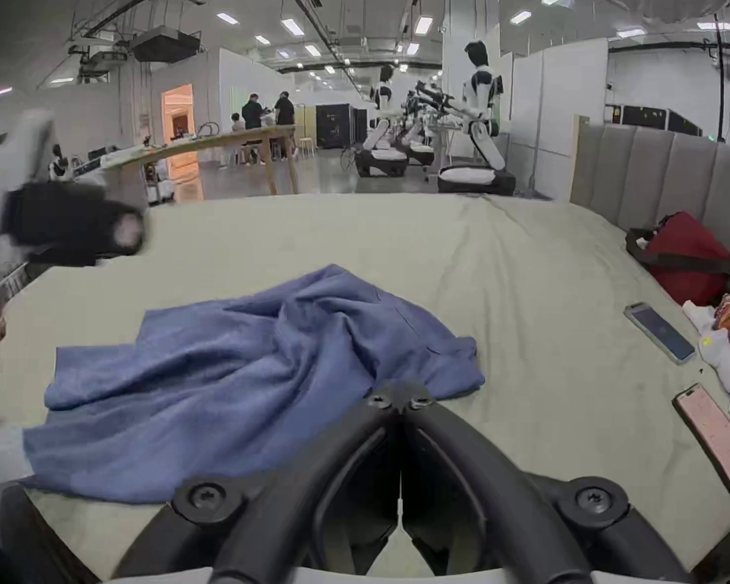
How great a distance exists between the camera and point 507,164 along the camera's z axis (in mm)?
3263

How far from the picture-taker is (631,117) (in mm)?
2069

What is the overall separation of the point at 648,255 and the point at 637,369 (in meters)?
0.394

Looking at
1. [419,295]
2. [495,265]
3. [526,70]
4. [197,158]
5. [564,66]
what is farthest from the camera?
[197,158]

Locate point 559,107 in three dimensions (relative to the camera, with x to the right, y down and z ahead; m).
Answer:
(1.927, -1.849, 1.951)

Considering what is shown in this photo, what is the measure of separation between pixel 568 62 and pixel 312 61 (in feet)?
22.224

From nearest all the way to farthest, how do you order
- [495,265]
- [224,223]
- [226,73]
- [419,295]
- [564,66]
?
[419,295]
[495,265]
[224,223]
[564,66]
[226,73]

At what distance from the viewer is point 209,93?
195.50 inches

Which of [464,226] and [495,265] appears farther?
[464,226]

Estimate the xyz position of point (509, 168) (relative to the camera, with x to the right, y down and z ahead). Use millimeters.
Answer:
(1940, -1665, 3213)

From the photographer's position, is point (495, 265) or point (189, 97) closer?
point (495, 265)

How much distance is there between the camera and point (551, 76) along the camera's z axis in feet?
6.232

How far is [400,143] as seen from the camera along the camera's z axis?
4322 millimetres

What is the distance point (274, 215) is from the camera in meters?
0.820

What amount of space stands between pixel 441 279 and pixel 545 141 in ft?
10.114

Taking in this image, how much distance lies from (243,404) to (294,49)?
28.593 ft

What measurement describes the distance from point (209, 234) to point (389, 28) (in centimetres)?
839.8

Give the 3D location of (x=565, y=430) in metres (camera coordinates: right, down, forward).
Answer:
(0.186, 0.141, 0.204)

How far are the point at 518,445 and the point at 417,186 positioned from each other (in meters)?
3.238

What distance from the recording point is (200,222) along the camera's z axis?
2.697 feet

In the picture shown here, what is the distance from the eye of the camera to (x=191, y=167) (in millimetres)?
5894

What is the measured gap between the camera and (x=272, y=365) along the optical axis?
0.246 m

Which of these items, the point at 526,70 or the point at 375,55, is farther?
the point at 375,55
